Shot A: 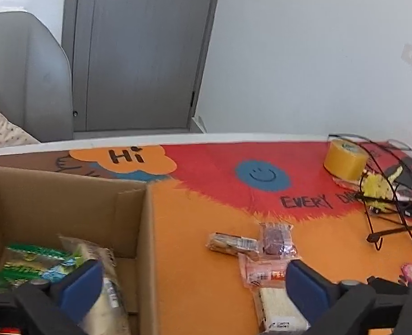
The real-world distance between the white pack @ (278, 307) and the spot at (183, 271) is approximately 10.8cm.
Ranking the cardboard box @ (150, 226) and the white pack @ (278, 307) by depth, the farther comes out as the white pack.
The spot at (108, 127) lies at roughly 205.0cm from the camera.
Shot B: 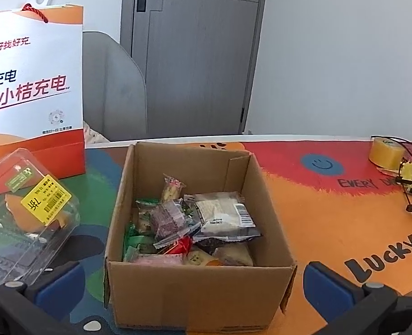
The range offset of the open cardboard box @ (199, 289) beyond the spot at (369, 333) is 18.6cm.
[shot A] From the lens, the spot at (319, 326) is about 7.2cm away.
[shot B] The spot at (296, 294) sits 35.4cm from the camera.
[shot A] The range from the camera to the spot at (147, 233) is 25.8cm.
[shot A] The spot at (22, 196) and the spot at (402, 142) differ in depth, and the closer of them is the spot at (22, 196).
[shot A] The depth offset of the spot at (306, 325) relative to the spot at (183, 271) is -6.9cm.
